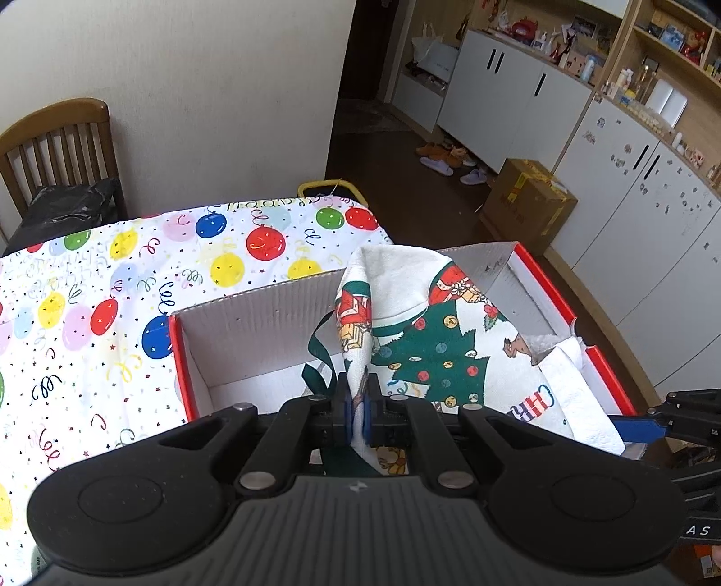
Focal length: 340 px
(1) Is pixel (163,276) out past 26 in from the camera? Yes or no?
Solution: No.
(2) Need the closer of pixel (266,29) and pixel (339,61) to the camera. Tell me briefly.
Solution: Should be pixel (266,29).
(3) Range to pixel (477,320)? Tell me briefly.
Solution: Roughly 7.0 in from the viewpoint.
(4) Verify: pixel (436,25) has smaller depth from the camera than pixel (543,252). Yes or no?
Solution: No.
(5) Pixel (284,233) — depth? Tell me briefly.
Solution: Its depth is about 15.0 in.
